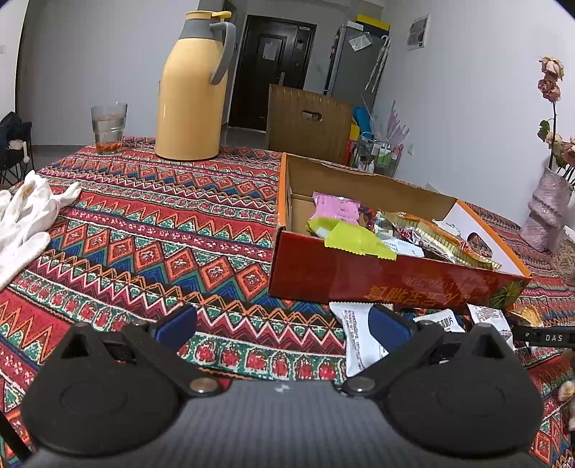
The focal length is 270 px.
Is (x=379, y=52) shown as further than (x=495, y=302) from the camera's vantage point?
Yes

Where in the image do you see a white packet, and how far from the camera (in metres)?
(354, 334), 0.199 metres

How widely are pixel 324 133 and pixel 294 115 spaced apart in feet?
0.517

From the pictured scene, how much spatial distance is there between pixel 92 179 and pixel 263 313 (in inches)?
14.78

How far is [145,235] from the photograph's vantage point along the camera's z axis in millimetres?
272

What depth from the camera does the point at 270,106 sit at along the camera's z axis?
101.0 centimetres

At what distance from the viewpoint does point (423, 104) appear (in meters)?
1.572

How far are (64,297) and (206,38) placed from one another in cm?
47.8

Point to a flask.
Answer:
(192, 90)

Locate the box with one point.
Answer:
[377,281]

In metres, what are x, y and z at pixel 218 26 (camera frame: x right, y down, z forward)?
(-0.118, -0.392, 0.366)

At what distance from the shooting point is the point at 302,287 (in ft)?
0.744

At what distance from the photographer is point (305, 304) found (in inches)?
9.34

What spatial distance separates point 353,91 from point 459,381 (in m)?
3.147

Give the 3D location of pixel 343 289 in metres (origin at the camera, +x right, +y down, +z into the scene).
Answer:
(0.052, 0.043, 0.227)

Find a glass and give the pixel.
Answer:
(107,128)

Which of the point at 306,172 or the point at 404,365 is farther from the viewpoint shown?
the point at 306,172

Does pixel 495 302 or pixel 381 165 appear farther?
pixel 381 165

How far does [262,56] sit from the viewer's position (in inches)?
150.91

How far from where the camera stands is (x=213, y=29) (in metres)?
0.375

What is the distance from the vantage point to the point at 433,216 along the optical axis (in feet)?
1.425

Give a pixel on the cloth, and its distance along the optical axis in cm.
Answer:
[143,252], 24.8 cm
